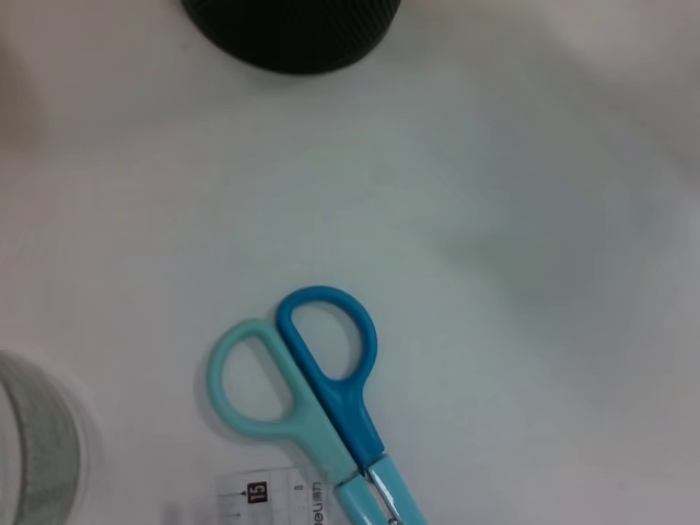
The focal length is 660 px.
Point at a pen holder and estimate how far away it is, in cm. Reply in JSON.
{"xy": [300, 37], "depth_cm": 21.0}
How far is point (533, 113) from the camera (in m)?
0.242
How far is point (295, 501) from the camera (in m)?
0.191
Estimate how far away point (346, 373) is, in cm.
20.4
